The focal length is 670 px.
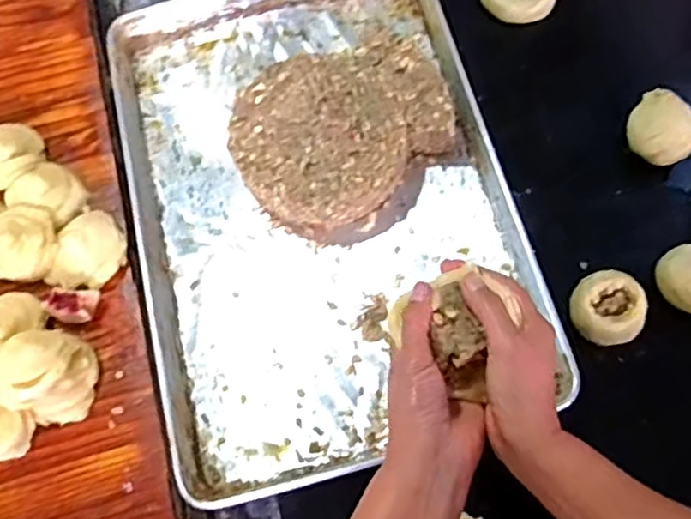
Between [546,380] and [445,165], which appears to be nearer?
[546,380]

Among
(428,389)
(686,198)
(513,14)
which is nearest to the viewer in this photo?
(428,389)

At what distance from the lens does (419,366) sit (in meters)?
0.446

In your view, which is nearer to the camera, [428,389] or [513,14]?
[428,389]

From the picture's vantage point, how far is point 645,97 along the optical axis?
74.9cm

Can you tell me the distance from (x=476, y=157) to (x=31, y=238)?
49.8 centimetres

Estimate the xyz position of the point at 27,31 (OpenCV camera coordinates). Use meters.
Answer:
(-0.391, -0.283, 0.884)

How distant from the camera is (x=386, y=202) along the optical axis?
2.586 ft

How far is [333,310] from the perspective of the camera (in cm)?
74.6

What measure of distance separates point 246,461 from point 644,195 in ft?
1.779

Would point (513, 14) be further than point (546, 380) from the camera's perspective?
Yes

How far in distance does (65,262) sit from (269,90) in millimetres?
294

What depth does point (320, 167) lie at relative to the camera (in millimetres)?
746

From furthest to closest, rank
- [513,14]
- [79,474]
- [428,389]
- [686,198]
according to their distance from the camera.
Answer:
[513,14] > [686,198] > [79,474] > [428,389]

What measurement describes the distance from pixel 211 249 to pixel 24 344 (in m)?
0.214

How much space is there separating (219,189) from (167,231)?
0.258ft

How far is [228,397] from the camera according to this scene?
707mm

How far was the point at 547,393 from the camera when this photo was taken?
0.438 meters

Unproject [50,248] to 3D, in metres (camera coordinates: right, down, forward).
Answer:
(-0.315, -0.011, 0.751)

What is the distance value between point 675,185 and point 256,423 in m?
0.547

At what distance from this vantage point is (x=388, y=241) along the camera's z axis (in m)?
0.773

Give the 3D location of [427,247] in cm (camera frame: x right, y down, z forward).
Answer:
(9.6, -1.3, 76.3)

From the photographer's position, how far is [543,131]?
0.812 meters
